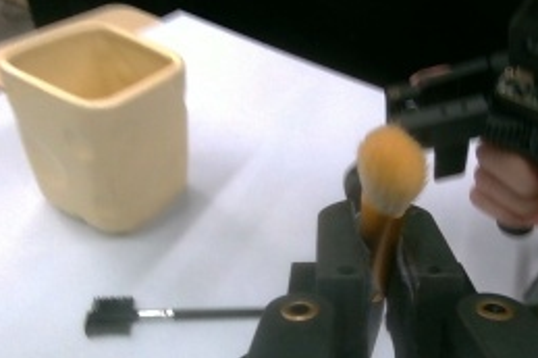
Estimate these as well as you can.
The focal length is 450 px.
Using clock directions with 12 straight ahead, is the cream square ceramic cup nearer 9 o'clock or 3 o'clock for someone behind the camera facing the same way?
9 o'clock
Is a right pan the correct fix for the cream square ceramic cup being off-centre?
No
